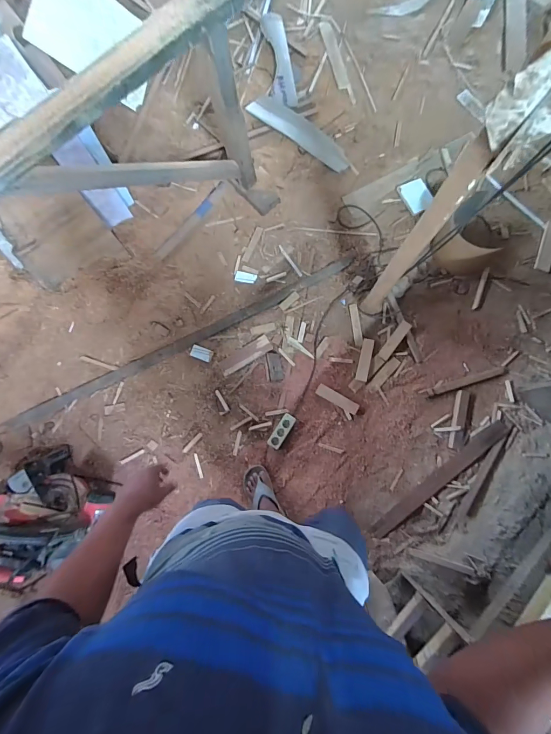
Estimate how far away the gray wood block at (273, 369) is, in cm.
157.4
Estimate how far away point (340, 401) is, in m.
1.50
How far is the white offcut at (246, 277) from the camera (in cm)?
165.6
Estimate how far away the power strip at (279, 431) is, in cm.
147.7
